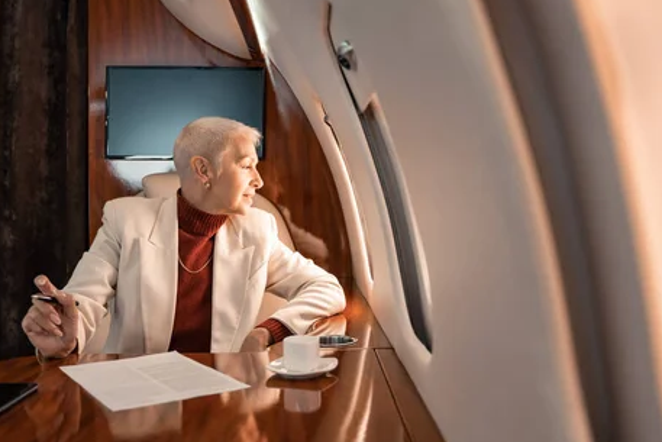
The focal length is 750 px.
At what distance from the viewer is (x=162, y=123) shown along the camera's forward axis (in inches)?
146

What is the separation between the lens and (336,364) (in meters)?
1.69

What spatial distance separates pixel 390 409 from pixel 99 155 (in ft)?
8.82

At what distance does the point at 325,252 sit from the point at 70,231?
1.40 meters

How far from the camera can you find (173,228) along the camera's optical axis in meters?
2.41

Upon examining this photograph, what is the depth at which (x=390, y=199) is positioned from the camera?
195 cm

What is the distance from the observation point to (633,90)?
1.64 feet

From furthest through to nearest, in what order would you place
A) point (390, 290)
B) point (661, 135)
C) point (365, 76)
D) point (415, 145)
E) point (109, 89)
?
1. point (109, 89)
2. point (390, 290)
3. point (365, 76)
4. point (415, 145)
5. point (661, 135)

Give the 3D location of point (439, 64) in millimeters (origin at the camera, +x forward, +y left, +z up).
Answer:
(716, -104, 150)

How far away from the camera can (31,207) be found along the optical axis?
13.2 feet

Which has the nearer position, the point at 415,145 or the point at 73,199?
the point at 415,145

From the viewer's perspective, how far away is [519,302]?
2.14 feet

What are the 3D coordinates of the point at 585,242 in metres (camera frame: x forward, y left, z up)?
(0.62, -0.21, -0.02)

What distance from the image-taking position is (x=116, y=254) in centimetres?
236

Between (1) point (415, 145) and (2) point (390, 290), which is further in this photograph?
(2) point (390, 290)

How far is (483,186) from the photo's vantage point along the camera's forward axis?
0.69 metres

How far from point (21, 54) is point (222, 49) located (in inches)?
47.1

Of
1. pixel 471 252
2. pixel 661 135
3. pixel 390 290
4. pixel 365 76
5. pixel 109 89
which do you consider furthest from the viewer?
pixel 109 89

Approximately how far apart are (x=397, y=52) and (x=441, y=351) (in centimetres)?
46

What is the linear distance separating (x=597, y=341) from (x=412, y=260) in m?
1.28

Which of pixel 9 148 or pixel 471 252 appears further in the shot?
pixel 9 148

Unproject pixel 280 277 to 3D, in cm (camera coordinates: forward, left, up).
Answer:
(261, 18, -20)

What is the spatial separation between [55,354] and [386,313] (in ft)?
2.89
